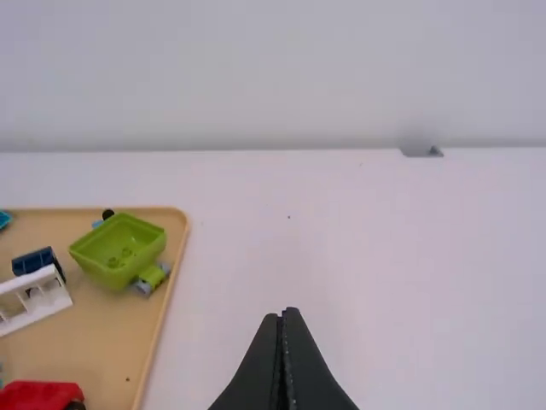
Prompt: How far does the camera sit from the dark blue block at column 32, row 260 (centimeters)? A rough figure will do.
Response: ~30 centimeters.

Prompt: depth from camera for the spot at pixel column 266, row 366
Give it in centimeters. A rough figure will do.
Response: ~6 centimeters.

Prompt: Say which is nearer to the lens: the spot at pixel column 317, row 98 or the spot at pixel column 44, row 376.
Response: The spot at pixel column 44, row 376.

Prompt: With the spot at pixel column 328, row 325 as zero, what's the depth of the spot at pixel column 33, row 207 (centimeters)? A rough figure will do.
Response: ~13 centimeters.

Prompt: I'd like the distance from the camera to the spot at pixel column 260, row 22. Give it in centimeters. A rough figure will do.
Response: ~46 centimeters.

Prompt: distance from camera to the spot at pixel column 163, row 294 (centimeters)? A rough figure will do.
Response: ~31 centimeters.

